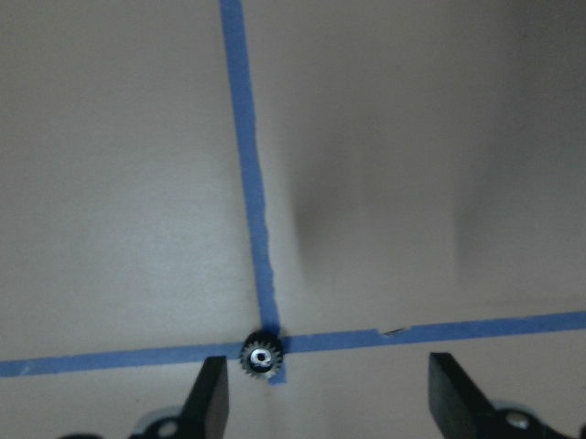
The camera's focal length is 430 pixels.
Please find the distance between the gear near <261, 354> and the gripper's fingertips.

~2.7 inches

